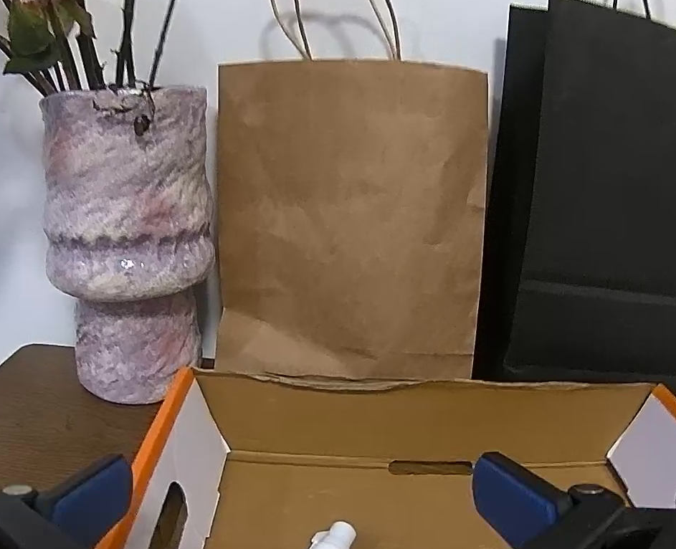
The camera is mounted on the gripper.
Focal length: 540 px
How far off is the spot at pixel <500, 505> from whoever took this picture, in centimeters?
Answer: 11.8
How far off is the spot at pixel <606, 548> from whoever took this picture, in centimeters?
Answer: 7.8
How far off is the spot at pixel <282, 78> from whoever took this picture, in centimeters?
Answer: 38.1
How far off is the spot at pixel <401, 26> from whoever took this picture, in centimeters?
Answer: 40.7
How far off is the spot at pixel <652, 6> from whoever took this picture, in centimeters?
Answer: 38.3
How far off is the spot at pixel <461, 240> from whoever took this picture, in centimeters?
Answer: 39.2
How far off is the spot at pixel <403, 234> from whoever took this picture, in centimeters?
Answer: 38.8
From the spot at pixel <500, 505>, how far is the spot at pixel <282, 78>, in centimeters?
Answer: 34.2
